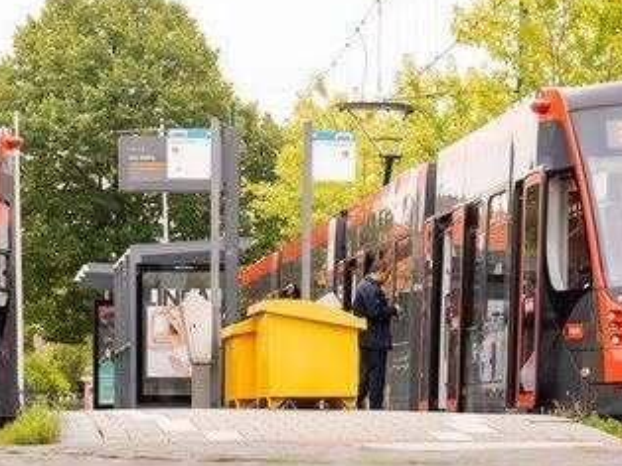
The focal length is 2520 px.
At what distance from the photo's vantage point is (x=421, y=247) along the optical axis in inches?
1152

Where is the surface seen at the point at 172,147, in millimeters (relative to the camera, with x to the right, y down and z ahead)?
(-2331, -1450, 42517)

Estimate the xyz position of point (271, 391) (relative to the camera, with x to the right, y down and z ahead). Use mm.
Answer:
(-419, 1685, 26786)

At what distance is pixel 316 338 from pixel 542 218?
4517 mm

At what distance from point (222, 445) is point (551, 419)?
4762 millimetres

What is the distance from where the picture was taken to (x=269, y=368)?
2684cm

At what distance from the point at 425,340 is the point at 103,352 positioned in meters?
26.4

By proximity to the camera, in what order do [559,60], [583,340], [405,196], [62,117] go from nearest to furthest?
[583,340]
[405,196]
[559,60]
[62,117]

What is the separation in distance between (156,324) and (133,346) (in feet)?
1.83

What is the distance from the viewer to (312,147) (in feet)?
120

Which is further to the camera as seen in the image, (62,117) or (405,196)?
(62,117)

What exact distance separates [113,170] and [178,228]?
230 centimetres

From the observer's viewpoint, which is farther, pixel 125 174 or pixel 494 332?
pixel 125 174

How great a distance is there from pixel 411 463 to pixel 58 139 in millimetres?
58522

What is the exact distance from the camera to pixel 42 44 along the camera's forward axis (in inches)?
2674

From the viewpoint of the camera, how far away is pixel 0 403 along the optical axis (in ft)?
81.9

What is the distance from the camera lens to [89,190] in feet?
215

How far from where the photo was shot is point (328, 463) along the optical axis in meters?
6.76

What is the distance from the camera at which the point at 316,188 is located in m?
67.1

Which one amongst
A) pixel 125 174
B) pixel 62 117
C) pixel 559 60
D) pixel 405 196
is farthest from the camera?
pixel 62 117

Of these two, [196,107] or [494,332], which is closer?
[494,332]

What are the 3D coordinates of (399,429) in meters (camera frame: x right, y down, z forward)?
(0.62, 1.37, 17.64)

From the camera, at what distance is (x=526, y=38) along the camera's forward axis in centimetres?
3825
